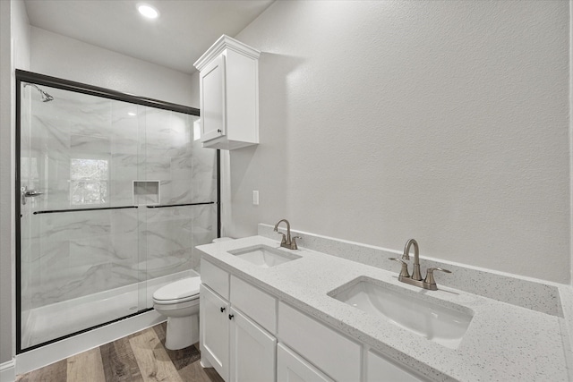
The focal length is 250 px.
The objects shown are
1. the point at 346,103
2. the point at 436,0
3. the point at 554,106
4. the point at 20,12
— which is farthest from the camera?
the point at 20,12

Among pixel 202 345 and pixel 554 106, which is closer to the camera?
pixel 554 106

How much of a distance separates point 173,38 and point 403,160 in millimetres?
2408

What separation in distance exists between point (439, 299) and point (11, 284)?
96.0 inches

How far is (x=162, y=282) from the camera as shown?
261 cm

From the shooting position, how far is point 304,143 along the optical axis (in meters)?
1.69

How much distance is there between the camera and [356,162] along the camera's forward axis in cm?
141

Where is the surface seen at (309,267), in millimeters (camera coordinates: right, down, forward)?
(117, 391, 1295)

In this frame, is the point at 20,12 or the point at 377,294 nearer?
the point at 377,294

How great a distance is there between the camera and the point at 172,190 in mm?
2693

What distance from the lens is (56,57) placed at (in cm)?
233

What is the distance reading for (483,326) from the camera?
0.78 meters

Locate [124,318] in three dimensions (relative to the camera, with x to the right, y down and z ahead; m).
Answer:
(-1.37, 1.08, 2.13)

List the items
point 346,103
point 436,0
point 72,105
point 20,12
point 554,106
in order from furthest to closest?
point 72,105 → point 20,12 → point 346,103 → point 436,0 → point 554,106

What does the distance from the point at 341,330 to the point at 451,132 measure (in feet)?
3.00

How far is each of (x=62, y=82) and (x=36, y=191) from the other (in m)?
0.87

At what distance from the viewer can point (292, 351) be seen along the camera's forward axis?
3.26ft

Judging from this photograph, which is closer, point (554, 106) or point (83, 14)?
point (554, 106)

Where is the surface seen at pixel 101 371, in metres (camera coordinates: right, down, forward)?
(-1.24, 1.21, 1.68)

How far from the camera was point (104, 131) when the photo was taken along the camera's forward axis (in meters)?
2.38

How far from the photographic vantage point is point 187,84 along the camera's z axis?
3.24 metres

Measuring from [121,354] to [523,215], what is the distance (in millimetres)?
2542

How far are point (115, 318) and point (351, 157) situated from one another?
230 cm
